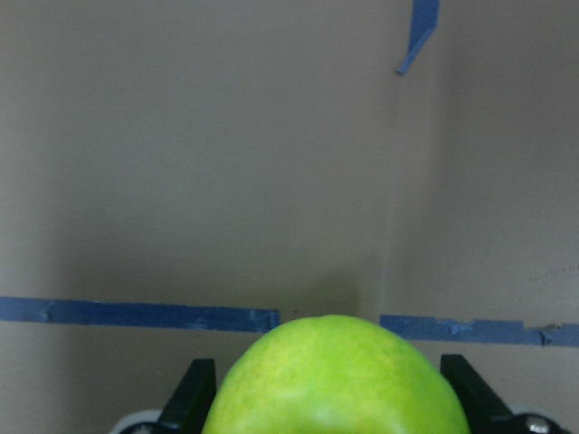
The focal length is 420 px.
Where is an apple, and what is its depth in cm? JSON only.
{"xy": [327, 374], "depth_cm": 11.7}
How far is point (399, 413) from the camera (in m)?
0.107
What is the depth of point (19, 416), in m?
0.172
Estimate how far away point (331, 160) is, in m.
0.160
